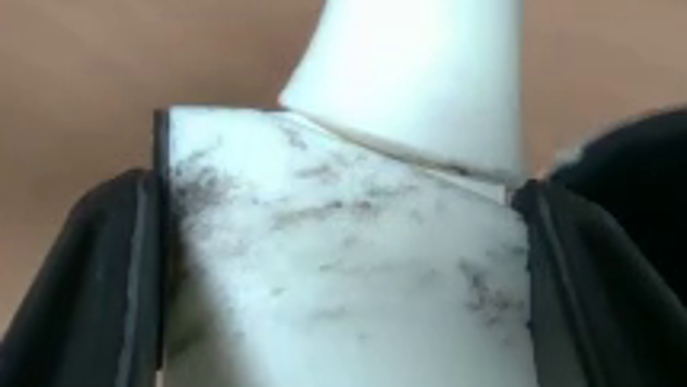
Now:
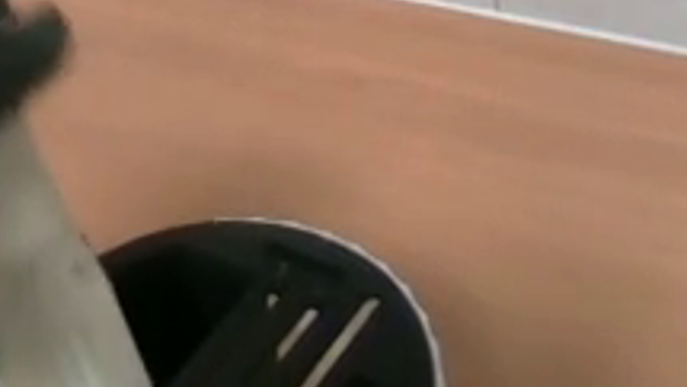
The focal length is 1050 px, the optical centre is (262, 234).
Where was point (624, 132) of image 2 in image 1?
out of view
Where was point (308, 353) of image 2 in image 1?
out of view
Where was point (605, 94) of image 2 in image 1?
out of view
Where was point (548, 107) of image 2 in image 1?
out of view
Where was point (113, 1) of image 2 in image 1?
out of view
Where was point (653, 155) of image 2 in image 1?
out of view
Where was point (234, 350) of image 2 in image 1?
out of view
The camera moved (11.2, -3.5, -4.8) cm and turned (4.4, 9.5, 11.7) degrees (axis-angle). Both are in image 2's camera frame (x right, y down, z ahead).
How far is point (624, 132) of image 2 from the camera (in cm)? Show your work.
Same point in image 1: out of view, so can't triangulate
Estimated depth ≈ 68.7 cm
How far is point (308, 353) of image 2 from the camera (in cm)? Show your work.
Same point in image 1: out of view, so can't triangulate
Estimated depth ≈ 33.1 cm
